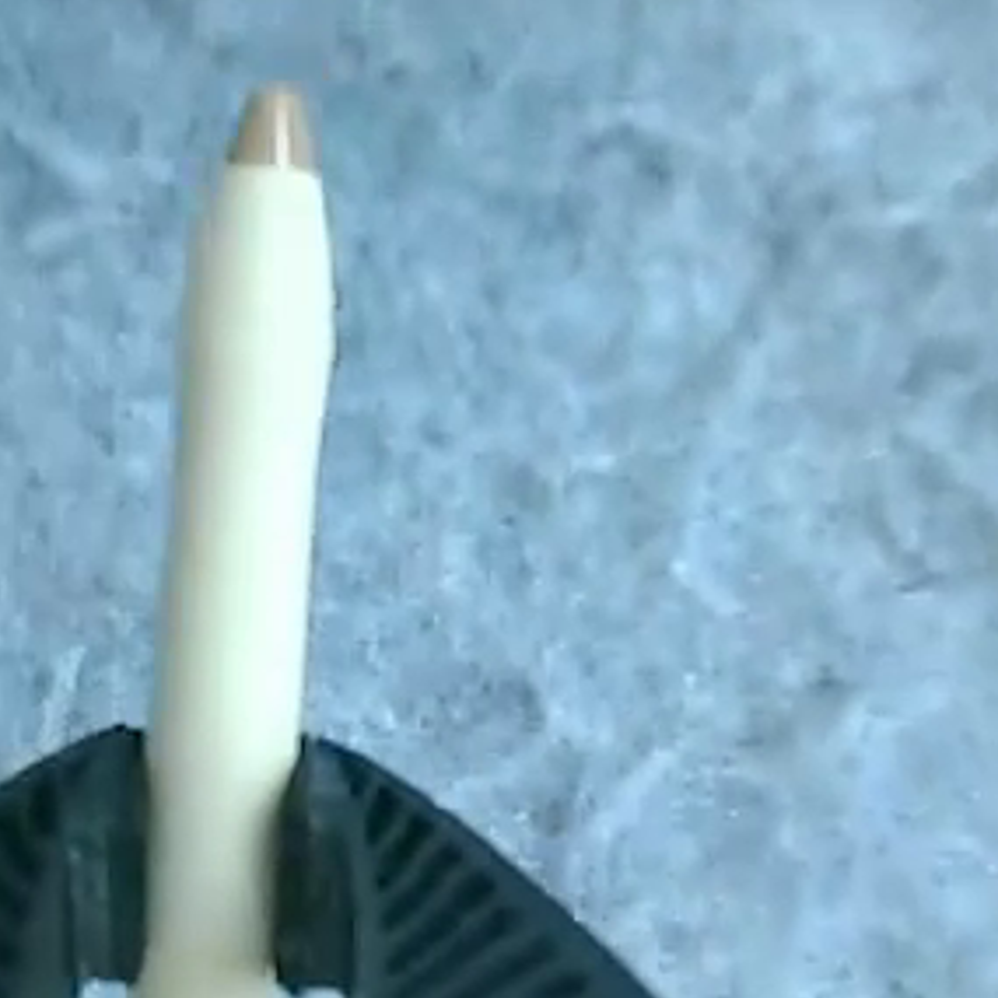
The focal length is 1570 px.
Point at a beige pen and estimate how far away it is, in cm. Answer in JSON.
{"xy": [260, 288], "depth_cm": 11.7}
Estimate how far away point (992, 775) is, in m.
0.17
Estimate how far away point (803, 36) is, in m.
0.15
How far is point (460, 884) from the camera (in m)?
0.11
